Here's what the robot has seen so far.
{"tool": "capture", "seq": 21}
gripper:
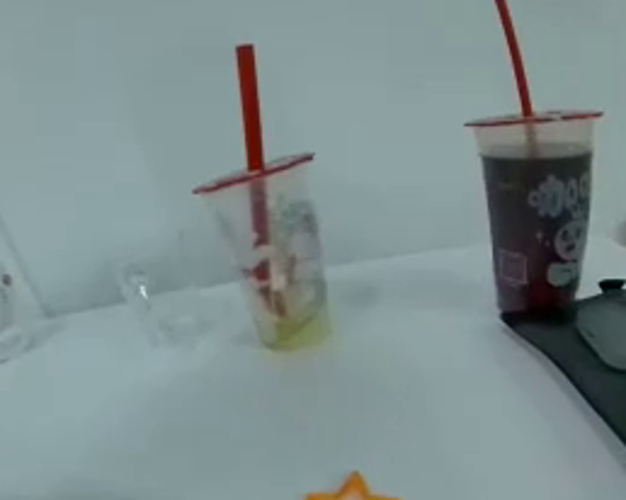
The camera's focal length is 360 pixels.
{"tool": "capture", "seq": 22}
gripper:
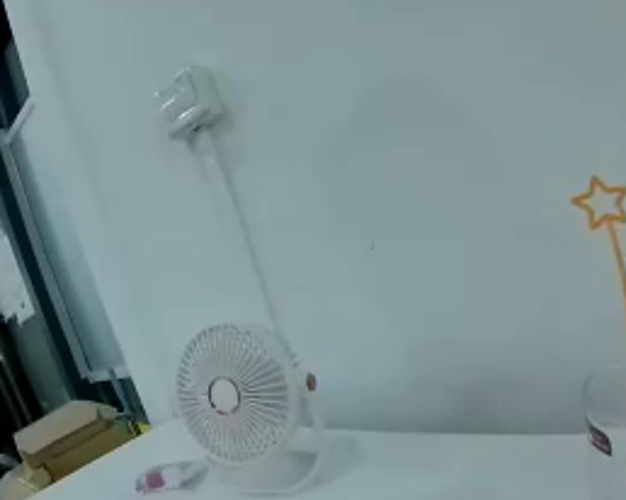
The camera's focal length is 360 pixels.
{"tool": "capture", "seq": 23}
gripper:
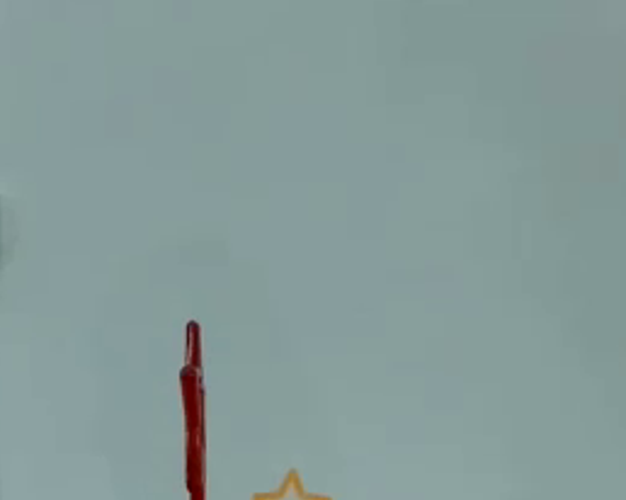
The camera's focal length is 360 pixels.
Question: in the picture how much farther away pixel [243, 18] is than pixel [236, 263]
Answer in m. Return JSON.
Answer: {"answer_m": 0.071}

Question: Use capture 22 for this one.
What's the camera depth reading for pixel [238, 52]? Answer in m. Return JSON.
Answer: {"answer_m": 0.508}

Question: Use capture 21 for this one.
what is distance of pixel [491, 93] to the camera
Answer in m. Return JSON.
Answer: {"answer_m": 0.521}

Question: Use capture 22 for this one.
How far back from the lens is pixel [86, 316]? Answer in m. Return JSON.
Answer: {"answer_m": 1.326}

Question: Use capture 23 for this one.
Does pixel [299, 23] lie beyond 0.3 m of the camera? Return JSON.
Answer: {"answer": true}

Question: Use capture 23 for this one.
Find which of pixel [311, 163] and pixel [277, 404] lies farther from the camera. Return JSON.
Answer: {"answer": "pixel [311, 163]"}

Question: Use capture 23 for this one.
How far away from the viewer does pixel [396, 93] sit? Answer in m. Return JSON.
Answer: {"answer_m": 0.358}

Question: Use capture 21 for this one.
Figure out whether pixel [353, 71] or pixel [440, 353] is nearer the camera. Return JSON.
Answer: {"answer": "pixel [440, 353]"}

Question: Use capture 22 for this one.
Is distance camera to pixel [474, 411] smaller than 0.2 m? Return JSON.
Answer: {"answer": false}

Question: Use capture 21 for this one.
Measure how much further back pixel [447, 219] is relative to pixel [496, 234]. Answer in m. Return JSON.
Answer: {"answer_m": 0.291}

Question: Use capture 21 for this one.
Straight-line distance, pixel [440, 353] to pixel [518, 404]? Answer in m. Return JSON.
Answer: {"answer_m": 0.067}

